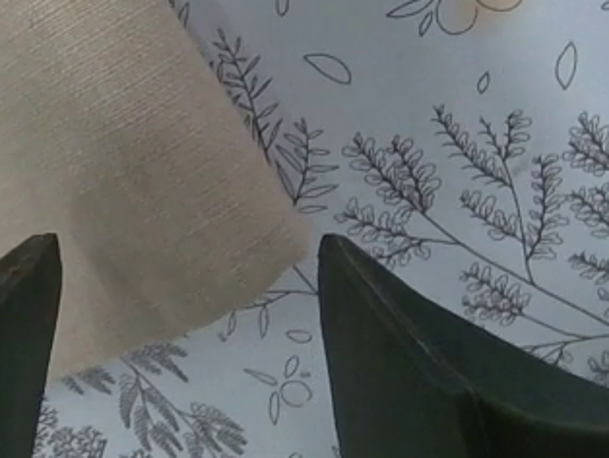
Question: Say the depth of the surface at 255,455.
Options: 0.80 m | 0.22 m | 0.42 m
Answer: 0.22 m

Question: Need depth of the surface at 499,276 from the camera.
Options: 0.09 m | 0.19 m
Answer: 0.19 m

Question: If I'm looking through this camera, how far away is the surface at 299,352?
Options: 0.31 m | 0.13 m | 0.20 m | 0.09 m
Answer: 0.20 m

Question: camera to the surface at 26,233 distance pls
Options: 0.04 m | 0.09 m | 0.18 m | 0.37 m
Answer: 0.18 m

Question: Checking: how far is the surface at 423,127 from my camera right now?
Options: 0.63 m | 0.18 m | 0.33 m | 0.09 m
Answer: 0.18 m

